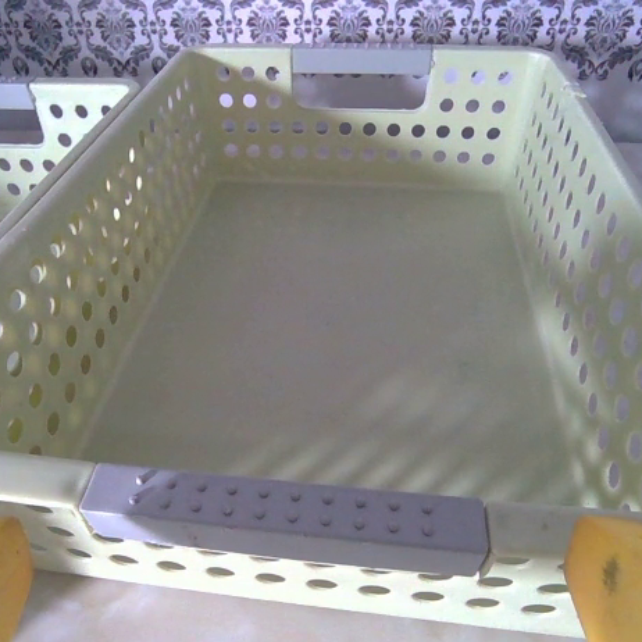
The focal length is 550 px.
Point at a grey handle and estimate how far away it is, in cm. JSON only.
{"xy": [284, 521], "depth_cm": 10.5}
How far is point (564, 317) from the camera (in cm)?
22.7
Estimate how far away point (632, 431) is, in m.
0.164
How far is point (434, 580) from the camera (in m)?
0.137
